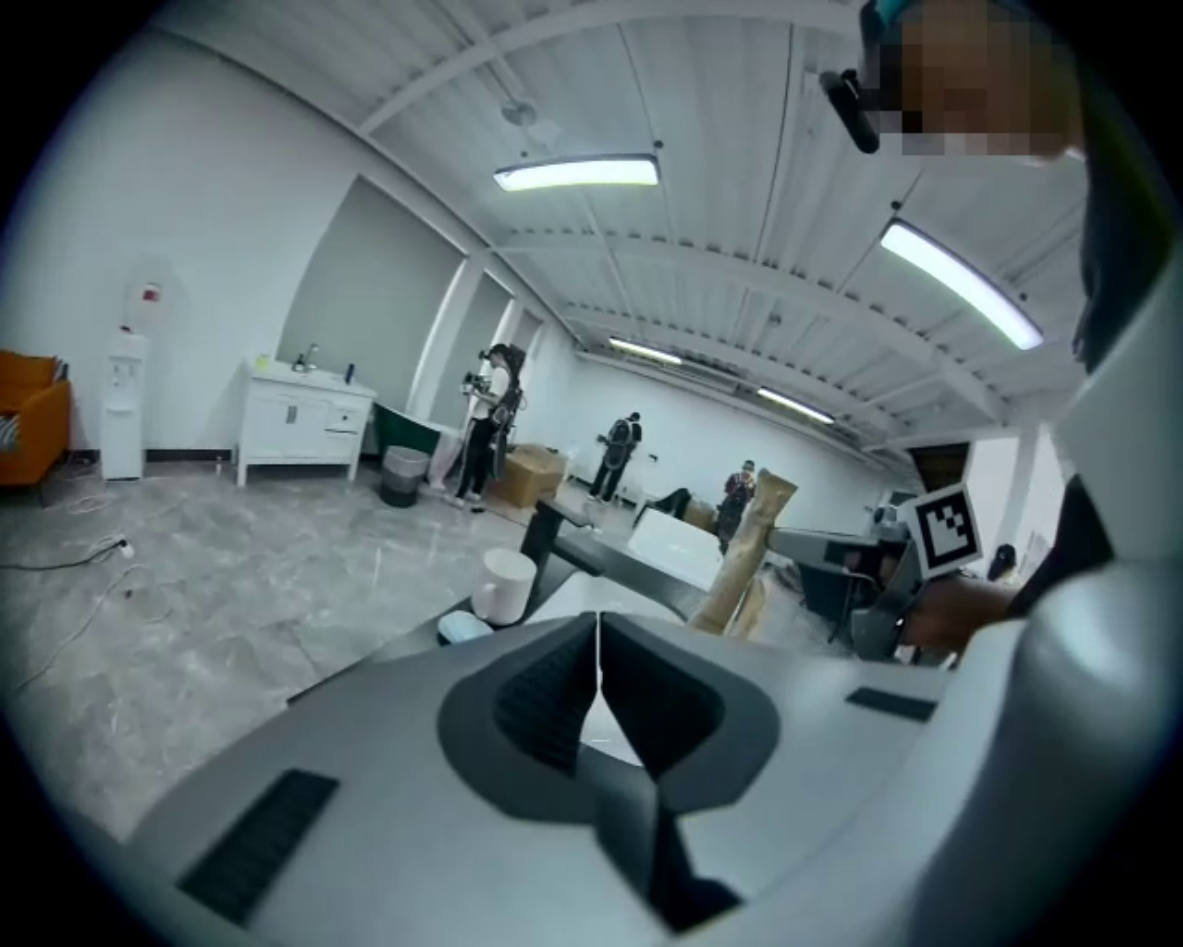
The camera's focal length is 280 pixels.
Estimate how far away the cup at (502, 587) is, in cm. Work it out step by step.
Real span ~ 7.4 cm
Edge pixels: (479, 580), (527, 596)
Span in the image = sqrt((527 - 479)**2 + (596 - 580)**2) = 51 px
Depth = focal length * real span / span in the image = 280 * 7.4 / 51 = 40.6 cm
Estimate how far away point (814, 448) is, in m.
3.96
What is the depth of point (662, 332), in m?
3.75
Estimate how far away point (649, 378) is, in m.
4.79
